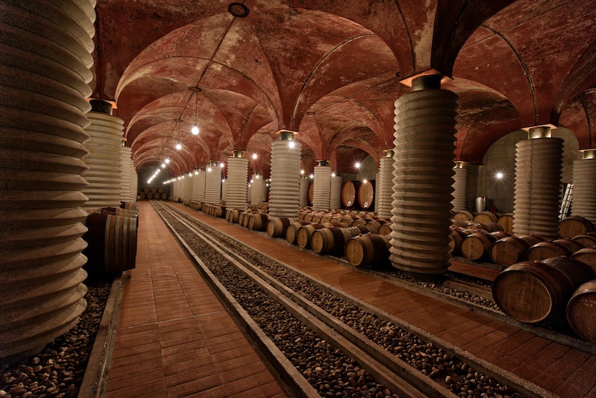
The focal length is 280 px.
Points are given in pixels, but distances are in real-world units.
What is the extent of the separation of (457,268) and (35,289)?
7178mm

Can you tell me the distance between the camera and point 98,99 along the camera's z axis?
26.9 ft

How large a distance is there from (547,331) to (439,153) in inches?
125

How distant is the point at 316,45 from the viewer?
29.6ft

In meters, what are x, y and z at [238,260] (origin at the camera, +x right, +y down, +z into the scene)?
(-1.39, 1.42, 6.50)

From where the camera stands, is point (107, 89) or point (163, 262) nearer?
point (163, 262)

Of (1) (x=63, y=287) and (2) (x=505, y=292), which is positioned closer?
(1) (x=63, y=287)

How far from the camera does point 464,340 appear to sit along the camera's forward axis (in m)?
3.13

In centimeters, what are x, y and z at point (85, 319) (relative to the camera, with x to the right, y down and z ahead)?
(-242, 137, 318)

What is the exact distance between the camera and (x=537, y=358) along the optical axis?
9.35 ft

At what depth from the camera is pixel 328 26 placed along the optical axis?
797 cm

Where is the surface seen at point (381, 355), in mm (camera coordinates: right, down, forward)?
(807, 1515, 2701)

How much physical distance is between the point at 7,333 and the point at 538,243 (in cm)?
781

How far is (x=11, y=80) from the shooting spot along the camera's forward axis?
2078mm

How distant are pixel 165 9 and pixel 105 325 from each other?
8.15 metres

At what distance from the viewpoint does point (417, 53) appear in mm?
5500

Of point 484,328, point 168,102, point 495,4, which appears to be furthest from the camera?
point 168,102

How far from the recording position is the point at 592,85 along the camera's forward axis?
10086mm

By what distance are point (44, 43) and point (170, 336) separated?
2.91 m

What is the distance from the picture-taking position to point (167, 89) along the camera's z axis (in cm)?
1365

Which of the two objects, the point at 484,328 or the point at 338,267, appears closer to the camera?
the point at 484,328

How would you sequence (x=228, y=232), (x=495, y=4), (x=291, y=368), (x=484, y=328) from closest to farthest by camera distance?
(x=291, y=368) → (x=484, y=328) → (x=495, y=4) → (x=228, y=232)

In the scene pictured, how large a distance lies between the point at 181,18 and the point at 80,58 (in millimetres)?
6634
